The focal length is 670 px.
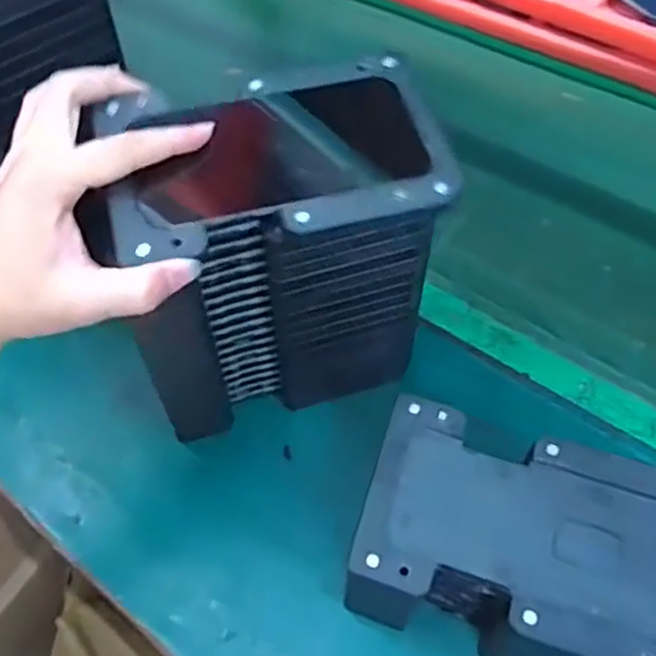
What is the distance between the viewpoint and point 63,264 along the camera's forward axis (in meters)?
0.317

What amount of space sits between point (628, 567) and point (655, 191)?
46.9cm

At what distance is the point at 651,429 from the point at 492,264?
19.5cm

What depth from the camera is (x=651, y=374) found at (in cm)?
55.8

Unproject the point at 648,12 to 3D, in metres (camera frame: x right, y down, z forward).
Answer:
(0.353, -0.353, 0.738)

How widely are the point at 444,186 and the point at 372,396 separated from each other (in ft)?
0.652

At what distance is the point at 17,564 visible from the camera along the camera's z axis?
2.537 ft

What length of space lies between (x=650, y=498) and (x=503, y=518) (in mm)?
82

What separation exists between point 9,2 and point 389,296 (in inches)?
11.53

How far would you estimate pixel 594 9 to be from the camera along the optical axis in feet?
2.459

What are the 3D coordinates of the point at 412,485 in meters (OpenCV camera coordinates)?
(0.048, 0.089, 0.408)

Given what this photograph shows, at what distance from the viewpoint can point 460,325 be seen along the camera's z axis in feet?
1.885

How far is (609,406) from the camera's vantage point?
533mm

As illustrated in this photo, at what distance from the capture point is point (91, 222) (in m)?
0.328

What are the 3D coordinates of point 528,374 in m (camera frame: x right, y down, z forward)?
(0.156, 0.033, 0.545)

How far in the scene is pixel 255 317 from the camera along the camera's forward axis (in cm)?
44.6

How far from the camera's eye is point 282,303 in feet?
1.368
